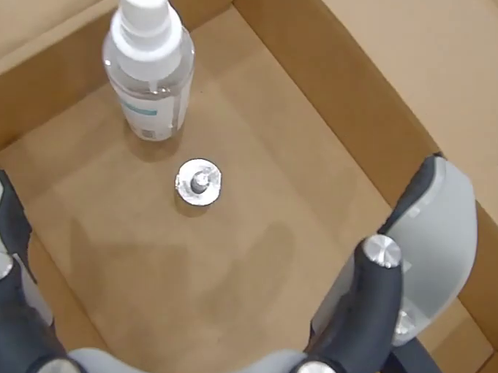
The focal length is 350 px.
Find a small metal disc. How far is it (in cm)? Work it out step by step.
Location: (198, 182)
Edge pixels: (198, 158), (198, 206)
Size in the image = 206 - 158 = 48 px
True size ~ 2.6 cm
Depth = focal length * true size / size in the image = 350 * 2.6 / 48 = 19.0 cm
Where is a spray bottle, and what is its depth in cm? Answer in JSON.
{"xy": [146, 68], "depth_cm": 13.3}
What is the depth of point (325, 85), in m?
0.23
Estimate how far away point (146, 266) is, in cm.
22.2
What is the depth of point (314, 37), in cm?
21.5
